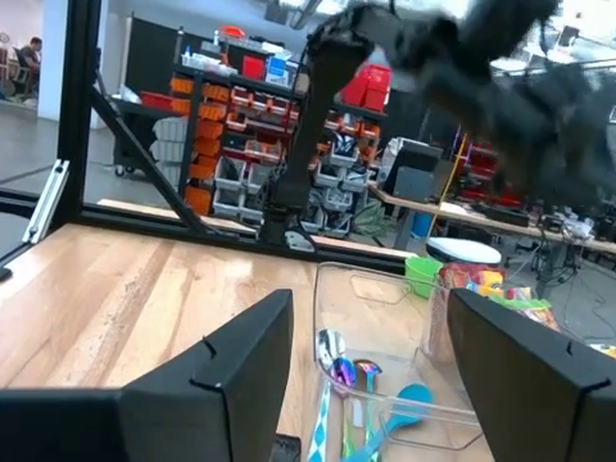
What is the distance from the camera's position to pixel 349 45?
0.583 meters

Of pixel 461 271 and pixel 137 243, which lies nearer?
pixel 461 271

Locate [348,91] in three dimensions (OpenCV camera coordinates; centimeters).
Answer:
(23.2, -78.7, 232.3)

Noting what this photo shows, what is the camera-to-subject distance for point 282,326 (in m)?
0.089

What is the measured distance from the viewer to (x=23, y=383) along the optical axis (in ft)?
1.183

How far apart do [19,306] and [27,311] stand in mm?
13

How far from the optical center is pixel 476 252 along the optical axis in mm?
2348

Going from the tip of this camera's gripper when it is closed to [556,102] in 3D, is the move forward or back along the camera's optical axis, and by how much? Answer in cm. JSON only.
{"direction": "forward", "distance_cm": 22.5}

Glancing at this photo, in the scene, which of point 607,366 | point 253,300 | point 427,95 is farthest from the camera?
point 253,300

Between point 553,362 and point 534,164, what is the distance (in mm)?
336

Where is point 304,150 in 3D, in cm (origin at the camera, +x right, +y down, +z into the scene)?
(-0.4, -13.9, 71.9)

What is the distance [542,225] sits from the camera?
8.648 feet

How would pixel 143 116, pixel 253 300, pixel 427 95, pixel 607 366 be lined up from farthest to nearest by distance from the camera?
pixel 143 116 > pixel 253 300 > pixel 427 95 > pixel 607 366

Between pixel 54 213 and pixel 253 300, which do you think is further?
pixel 54 213

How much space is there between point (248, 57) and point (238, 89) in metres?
0.181

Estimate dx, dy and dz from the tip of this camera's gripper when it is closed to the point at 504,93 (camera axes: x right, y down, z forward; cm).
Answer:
(15.1, -13.6, 23.2)

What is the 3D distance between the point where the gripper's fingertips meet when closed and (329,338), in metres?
0.407

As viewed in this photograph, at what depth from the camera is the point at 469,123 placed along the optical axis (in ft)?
1.198

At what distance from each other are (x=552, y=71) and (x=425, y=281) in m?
0.479

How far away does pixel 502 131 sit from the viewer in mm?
350

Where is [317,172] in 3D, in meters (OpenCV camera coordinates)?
(0.060, -0.337, 2.389)

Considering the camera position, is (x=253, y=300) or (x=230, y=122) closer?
(x=253, y=300)

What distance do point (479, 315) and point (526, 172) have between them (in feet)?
1.044

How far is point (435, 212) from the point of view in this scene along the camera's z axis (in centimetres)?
238.5

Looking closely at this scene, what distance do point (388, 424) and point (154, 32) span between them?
167.81 inches

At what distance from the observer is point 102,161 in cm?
451.8

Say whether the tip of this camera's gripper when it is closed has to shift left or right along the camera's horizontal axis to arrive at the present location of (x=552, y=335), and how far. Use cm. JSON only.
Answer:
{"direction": "right", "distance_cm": 2.9}
